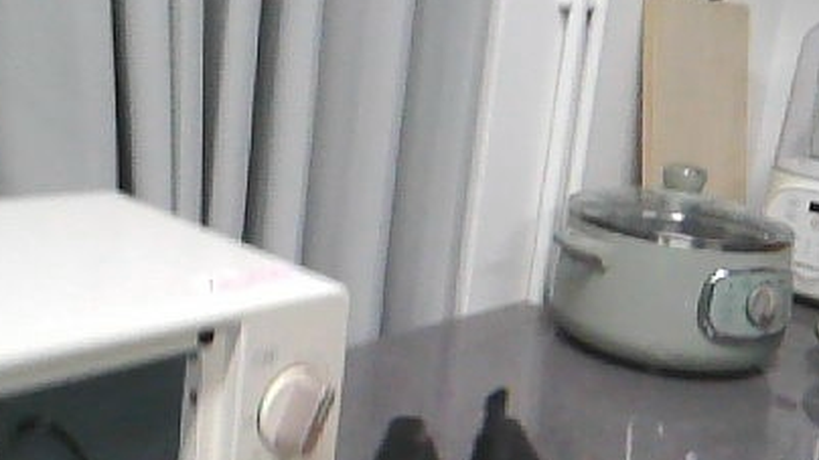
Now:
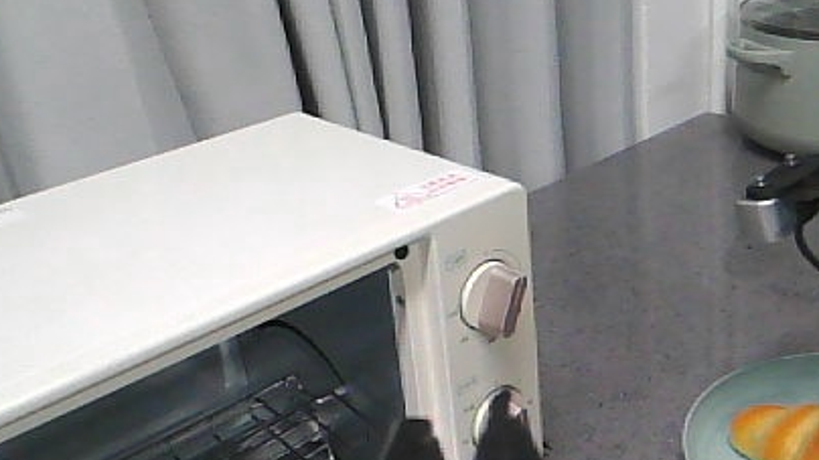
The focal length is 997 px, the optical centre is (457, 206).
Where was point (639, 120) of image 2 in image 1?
[461, 294]
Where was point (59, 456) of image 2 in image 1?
out of view
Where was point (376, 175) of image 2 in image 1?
[191, 264]
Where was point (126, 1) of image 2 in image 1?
out of view
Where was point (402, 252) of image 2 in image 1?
[207, 337]
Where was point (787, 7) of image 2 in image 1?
[611, 206]
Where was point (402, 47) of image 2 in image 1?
[237, 170]
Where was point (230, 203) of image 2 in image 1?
[17, 267]
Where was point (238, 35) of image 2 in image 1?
[63, 122]
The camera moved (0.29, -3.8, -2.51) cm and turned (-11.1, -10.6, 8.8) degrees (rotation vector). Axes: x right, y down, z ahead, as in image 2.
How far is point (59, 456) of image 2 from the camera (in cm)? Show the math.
Match in image 1: out of view, so can't triangulate
Estimated depth ≈ 56.1 cm
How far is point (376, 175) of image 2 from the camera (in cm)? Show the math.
Match in image 1: (191, 264)
Lens distortion: small
With the camera's turn undone = (191, 264) rotated by (11.1, 10.6, -8.8) degrees = (377, 97)
Parallax in y = 97 - 175 = -78 px
Pixels from centre = 97 - 206 = -109 px
Depth = (focal length * move down - pixels from centre * move ahead) / parallax = (997 * (-3.8) - (-109) * (-2.51)) / (-78) = (-3788.6 - 273.59) / (-78) = -4062.19 / (-78) = 52.1 cm
